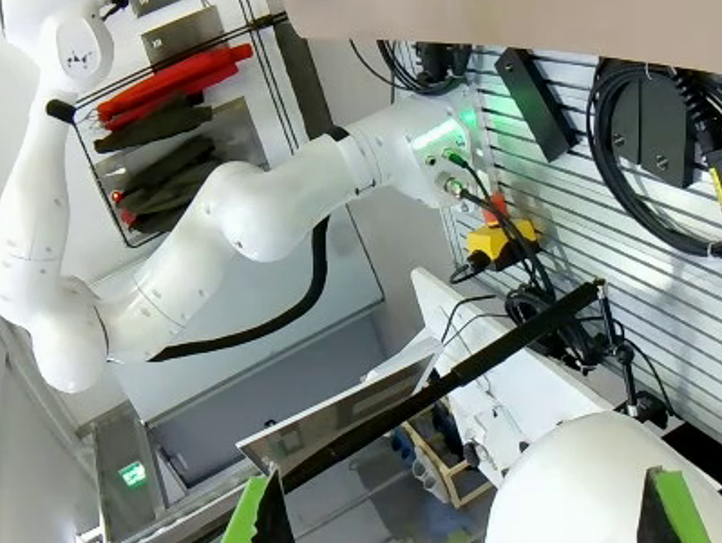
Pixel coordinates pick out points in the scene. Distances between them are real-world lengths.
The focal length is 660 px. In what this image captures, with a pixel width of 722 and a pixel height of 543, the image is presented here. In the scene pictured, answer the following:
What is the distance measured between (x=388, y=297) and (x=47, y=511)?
2.899 m

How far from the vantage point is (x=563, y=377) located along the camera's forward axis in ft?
3.058

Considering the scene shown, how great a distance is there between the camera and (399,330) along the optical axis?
5014mm

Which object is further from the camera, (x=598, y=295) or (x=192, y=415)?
(x=192, y=415)

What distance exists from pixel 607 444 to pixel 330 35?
794 mm

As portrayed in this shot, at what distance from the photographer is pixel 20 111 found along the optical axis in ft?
13.485

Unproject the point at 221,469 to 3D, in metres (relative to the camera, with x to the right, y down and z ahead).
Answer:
(-1.153, 1.575, 5.051)

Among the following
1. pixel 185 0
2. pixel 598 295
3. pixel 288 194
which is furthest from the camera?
pixel 185 0

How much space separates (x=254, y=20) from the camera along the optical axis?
4.399m

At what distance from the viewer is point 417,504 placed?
399.6 centimetres

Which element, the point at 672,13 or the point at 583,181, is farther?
the point at 583,181

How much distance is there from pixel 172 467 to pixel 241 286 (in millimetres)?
1594

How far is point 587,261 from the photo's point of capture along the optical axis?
33.55 inches

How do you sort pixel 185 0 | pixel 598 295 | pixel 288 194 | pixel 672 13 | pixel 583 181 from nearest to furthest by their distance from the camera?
pixel 672 13 < pixel 598 295 < pixel 583 181 < pixel 288 194 < pixel 185 0

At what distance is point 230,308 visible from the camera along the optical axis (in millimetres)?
4656

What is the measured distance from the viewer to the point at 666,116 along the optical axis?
1.877 feet

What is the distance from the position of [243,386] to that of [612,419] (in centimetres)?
483.4

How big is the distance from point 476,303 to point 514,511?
0.863m

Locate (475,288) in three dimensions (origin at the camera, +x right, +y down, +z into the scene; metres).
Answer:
(0.200, 0.030, 1.141)

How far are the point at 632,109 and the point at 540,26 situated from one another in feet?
0.601

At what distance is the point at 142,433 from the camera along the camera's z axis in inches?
184.41

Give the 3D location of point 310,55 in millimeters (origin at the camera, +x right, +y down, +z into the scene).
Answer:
(-379, -1506, 4412)

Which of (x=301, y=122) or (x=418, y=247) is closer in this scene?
(x=418, y=247)
